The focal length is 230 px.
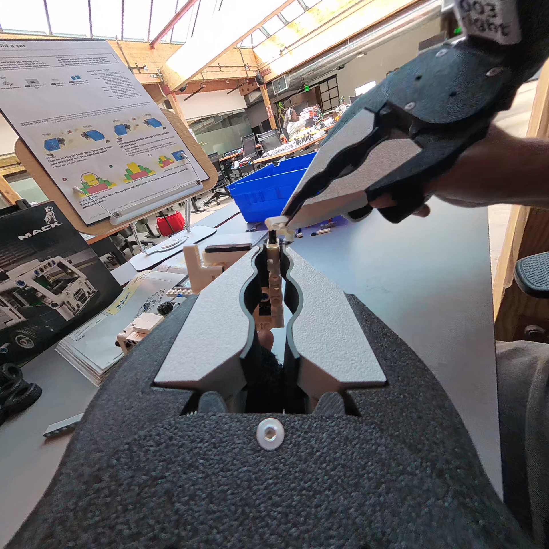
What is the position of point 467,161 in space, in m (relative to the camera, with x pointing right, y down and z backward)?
(0.135, -0.079, -0.161)

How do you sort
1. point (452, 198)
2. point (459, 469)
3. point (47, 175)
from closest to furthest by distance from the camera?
point (459, 469), point (452, 198), point (47, 175)

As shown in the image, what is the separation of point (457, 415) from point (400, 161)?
146 millimetres

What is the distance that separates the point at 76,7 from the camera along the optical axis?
4.34m

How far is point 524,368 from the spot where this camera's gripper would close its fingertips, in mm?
354

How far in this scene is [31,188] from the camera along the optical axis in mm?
4379

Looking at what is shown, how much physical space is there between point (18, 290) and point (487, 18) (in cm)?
55.8

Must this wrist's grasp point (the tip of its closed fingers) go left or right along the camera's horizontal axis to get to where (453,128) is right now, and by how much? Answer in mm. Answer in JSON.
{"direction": "right", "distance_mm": 107}

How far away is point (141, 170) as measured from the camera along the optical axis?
0.52m

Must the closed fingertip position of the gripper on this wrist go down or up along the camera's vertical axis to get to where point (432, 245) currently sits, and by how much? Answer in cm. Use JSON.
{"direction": "up", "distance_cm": 2.2}

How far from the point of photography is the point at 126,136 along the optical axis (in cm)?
52.3

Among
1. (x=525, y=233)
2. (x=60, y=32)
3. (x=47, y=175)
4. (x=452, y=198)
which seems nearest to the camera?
(x=452, y=198)

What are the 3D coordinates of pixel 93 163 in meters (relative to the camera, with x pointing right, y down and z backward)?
(-0.376, -0.230, -0.479)

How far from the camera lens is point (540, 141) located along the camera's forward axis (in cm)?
16.2

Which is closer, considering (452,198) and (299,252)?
(452,198)

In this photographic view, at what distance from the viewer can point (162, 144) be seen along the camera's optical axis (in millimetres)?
553

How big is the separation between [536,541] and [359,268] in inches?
10.81

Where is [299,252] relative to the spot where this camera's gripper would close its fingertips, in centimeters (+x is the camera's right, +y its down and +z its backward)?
(4.2, -2.2, -22.9)

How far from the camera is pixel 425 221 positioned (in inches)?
13.50

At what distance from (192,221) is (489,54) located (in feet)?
15.60

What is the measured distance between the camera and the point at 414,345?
18.5cm

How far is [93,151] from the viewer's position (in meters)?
0.49

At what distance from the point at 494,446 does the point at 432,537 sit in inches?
5.35

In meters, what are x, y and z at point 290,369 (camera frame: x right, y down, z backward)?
(0.006, 0.033, -0.081)

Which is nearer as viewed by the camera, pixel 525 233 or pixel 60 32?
pixel 525 233

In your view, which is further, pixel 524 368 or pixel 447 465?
pixel 524 368

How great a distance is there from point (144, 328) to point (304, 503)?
0.19m
